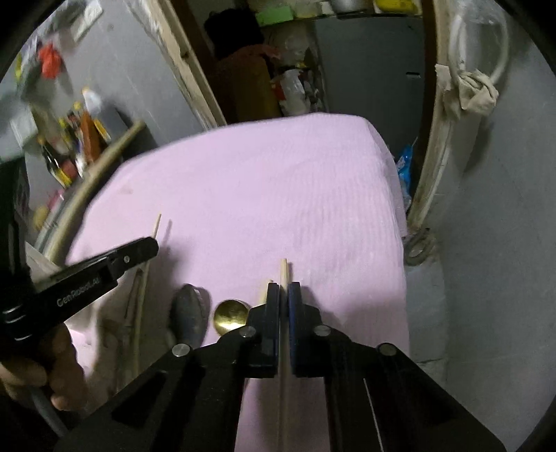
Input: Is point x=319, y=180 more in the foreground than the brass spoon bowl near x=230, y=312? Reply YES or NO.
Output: NO
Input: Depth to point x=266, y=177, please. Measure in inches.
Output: Approx. 7.6 in
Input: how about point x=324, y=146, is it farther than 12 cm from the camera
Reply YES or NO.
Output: YES
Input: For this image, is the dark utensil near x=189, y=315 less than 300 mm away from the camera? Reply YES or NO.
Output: YES
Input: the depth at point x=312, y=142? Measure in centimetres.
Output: Approx. 20.8 cm
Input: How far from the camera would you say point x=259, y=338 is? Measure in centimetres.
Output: Approx. 7.9 cm
